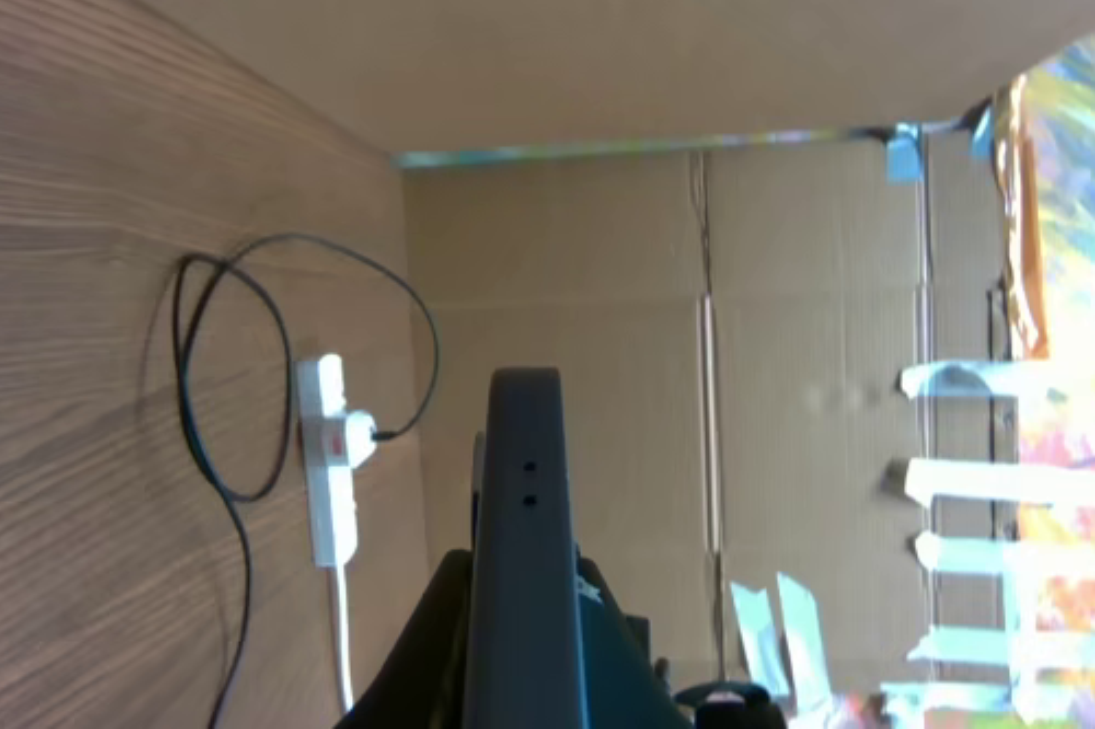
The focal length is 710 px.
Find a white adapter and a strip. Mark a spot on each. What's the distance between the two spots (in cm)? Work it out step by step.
White adapter: at (338, 432), depth ~ 66.5 cm
Strip: at (1034, 484), depth ~ 99.3 cm
Difference in the image plane ~ 89.8 cm
Depth difference = 99.3 - 66.5 = 32.8 cm
Straight-line distance = sqrt(difference in the image plane**2 + depth difference**2) = sqrt(89.8**2 + 32.8**2) = 95.6 cm
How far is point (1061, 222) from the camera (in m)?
0.975
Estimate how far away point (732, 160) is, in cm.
100.4
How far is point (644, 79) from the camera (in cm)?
70.2
